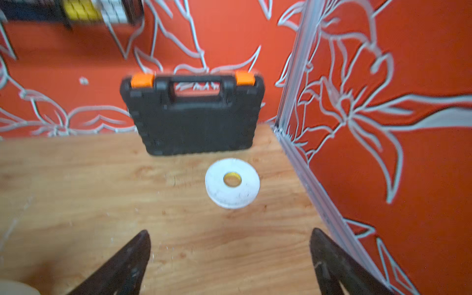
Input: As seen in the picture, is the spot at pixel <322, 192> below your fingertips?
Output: No.
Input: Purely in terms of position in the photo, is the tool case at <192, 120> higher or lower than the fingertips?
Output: In the photo, the tool case at <192, 120> appears higher than the fingertips.
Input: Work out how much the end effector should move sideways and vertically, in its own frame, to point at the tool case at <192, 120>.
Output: The gripper should go 85 mm left and 26 mm down.
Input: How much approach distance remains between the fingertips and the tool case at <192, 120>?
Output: 270 mm forward.
